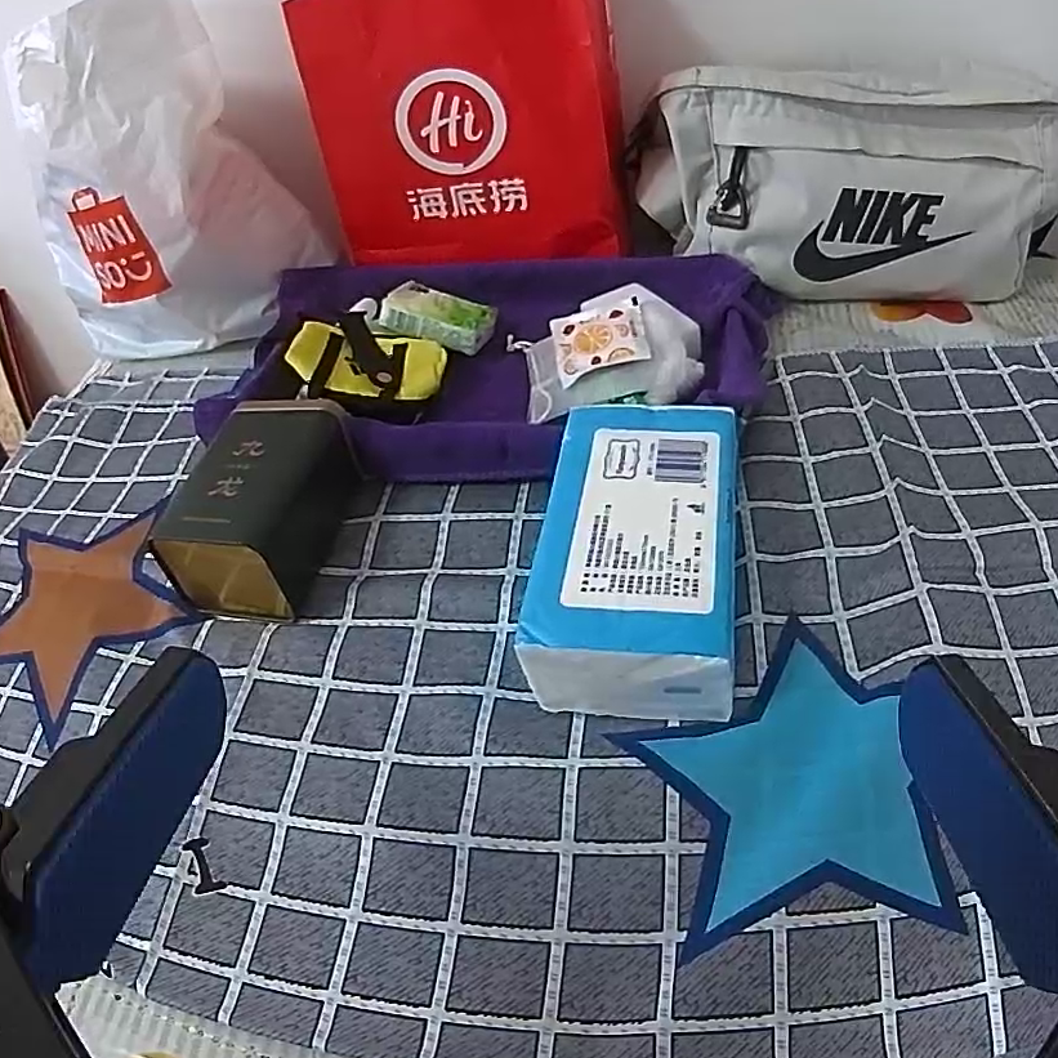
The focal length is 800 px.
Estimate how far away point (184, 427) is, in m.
0.565
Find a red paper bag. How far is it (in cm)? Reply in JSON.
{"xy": [465, 107], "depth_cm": 55.2}
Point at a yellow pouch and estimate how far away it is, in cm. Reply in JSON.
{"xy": [362, 365], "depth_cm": 52.6}
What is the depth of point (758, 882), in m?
0.270
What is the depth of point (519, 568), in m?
0.424
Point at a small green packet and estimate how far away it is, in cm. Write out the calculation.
Pixel: (433, 313)
Edge pixels: (380, 300), (492, 336)
Span in pixels = sqrt((492 - 380)^2 + (336 - 300)^2) = 118 px
Real span: about 8.5 cm
Distance from the camera = focal length * real span / span in pixels = 800 * 8.5 / 118 = 57.6 cm
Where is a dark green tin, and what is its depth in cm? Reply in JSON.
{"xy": [259, 507], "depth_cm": 39.1}
